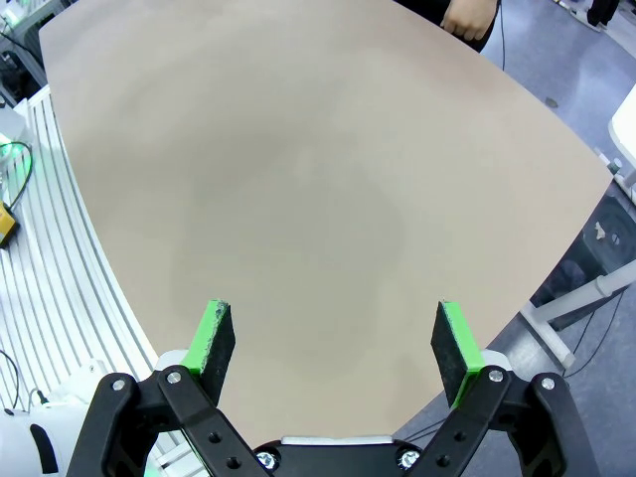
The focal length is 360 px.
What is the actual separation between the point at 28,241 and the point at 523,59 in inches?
92.37

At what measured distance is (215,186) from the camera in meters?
0.401

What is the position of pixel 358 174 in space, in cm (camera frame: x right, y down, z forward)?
(4.3, -7.9, 39.7)

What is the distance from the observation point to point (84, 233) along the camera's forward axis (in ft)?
1.831

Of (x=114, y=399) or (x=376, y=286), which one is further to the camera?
(x=376, y=286)

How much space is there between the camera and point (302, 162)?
406mm

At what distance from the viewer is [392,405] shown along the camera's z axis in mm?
308

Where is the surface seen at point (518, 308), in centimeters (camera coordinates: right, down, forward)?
(20.8, 6.6, 33.3)

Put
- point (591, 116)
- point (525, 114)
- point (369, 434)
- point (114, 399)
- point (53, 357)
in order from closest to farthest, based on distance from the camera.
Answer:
point (114, 399) < point (369, 434) < point (525, 114) < point (53, 357) < point (591, 116)

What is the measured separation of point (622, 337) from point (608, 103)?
138.9 centimetres

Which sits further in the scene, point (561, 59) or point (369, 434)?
point (561, 59)

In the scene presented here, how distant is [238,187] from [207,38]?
1.041 feet

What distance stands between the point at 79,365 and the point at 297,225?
434 mm

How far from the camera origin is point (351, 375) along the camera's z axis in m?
0.321

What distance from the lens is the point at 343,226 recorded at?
0.375m

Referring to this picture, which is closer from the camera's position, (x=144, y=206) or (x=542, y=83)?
(x=144, y=206)

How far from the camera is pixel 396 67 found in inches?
18.08

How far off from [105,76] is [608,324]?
1797 mm

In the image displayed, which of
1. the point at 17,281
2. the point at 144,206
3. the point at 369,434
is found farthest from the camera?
the point at 17,281

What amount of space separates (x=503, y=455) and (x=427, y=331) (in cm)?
108.1

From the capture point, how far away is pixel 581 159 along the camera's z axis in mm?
395

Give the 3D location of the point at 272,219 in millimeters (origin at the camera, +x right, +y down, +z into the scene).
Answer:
(-50, -28, 382)

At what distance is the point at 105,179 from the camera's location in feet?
1.372
